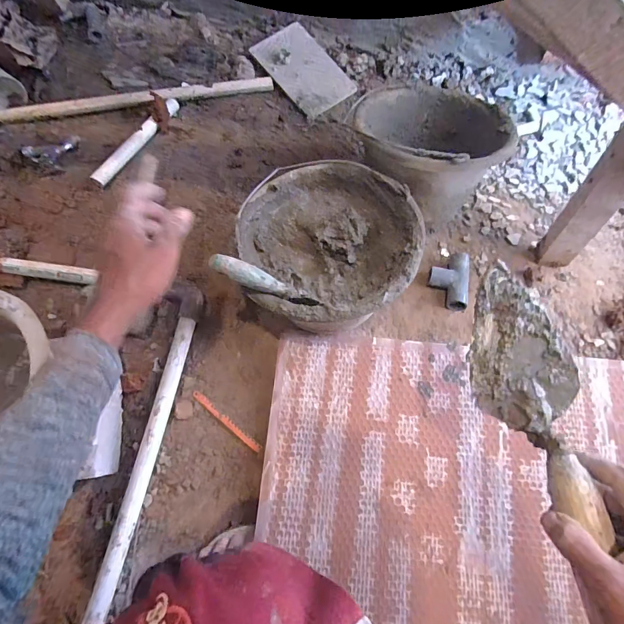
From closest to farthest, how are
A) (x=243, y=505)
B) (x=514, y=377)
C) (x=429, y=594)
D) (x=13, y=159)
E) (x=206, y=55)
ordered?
(x=514, y=377) → (x=429, y=594) → (x=243, y=505) → (x=13, y=159) → (x=206, y=55)

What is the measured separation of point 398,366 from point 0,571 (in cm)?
49.8

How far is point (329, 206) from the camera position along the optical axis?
589 millimetres

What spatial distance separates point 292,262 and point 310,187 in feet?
0.387

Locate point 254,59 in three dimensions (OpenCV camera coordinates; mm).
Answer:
(-129, -563, 868)

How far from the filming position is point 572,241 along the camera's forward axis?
2.158ft

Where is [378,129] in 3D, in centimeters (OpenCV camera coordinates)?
(12.3, -33.8, 72.1)

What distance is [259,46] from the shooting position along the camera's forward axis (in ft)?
2.850

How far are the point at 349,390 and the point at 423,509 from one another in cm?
19.2

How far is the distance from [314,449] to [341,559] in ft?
0.472

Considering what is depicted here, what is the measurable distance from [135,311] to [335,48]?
881 mm

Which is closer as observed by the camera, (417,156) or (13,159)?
(417,156)

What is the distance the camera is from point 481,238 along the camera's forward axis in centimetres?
74.4

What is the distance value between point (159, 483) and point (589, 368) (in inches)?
27.08

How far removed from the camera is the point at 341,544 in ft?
1.725

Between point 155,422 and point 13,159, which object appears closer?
point 155,422

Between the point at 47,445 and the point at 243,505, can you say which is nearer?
the point at 47,445

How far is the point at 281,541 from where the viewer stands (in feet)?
1.717

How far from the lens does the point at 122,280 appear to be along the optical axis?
1.159 feet

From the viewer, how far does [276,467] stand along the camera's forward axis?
55.6cm

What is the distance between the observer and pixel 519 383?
0.355 metres

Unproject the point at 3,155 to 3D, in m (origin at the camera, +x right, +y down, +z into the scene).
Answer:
(-0.611, -0.310, 0.769)

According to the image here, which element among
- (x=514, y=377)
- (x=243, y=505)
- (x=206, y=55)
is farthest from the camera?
(x=206, y=55)
